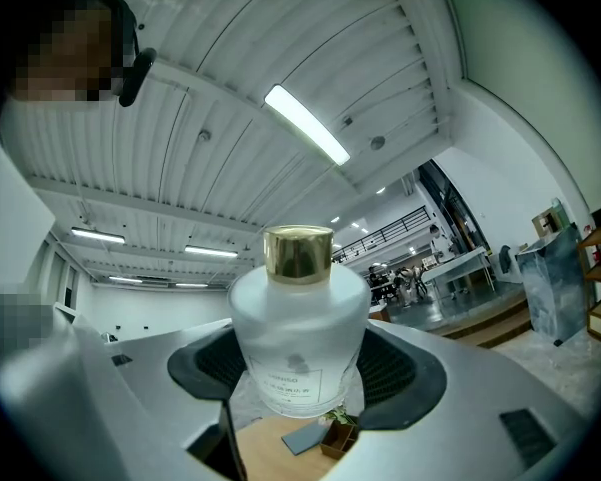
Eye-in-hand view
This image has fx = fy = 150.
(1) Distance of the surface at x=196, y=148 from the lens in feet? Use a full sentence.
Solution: Looking through the camera, the surface at x=196, y=148 is about 4.8 ft away.
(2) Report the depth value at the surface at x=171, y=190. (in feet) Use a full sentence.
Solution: The surface at x=171, y=190 lies at roughly 6.0 ft from the camera.
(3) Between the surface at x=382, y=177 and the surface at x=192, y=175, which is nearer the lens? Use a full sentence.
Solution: From the camera's viewpoint, the closer of the surface at x=192, y=175 and the surface at x=382, y=177 is the surface at x=192, y=175.
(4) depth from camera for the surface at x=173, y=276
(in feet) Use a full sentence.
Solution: The camera sees the surface at x=173, y=276 at a depth of 14.6 ft.
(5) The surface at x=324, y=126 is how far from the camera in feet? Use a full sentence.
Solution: Seen from the camera, the surface at x=324, y=126 lies at a depth of 4.3 ft.
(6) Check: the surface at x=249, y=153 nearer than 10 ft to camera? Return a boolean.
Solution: True
